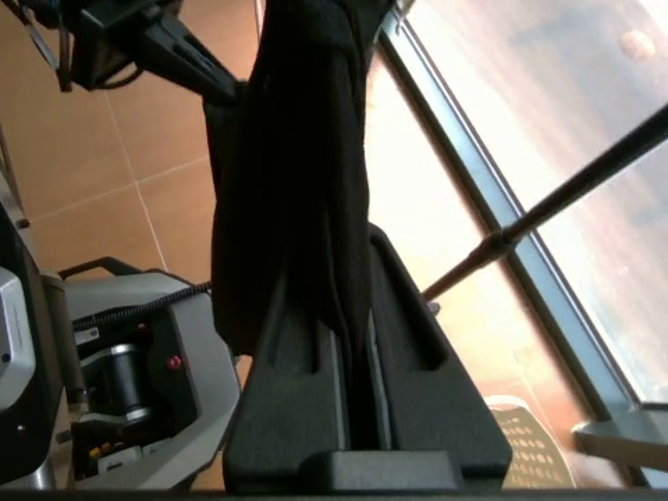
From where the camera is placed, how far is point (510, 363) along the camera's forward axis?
130.2 centimetres

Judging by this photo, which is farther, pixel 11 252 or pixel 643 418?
pixel 643 418

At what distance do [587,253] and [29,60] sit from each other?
184.6 cm

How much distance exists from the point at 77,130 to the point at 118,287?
0.636 m

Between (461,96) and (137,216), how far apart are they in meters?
1.091

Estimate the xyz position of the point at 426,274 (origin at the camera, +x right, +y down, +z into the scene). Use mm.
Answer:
(268, 71, 1337)

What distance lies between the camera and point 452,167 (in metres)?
1.442

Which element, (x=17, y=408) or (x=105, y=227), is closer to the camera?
(x=17, y=408)

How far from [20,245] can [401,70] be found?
1327mm

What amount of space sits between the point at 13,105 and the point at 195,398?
3.590 feet

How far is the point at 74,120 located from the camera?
52.15 inches

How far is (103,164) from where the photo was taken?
129.4 centimetres

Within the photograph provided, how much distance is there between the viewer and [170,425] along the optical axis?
0.972 meters

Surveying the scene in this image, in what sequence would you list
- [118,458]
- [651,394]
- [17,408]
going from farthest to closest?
[651,394]
[118,458]
[17,408]

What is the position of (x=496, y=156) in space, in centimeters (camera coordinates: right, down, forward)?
(50.5, -29.4, 143.8)

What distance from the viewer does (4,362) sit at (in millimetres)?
381

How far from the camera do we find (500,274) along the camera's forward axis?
1.370 m

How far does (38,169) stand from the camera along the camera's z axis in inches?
49.58

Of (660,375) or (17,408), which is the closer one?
(17,408)

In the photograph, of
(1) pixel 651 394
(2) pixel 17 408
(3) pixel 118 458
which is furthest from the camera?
(1) pixel 651 394

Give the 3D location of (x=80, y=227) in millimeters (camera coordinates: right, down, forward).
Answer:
(-721, -65, 1226)

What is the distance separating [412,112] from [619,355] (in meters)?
0.957

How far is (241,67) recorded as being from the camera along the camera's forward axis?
1514 millimetres
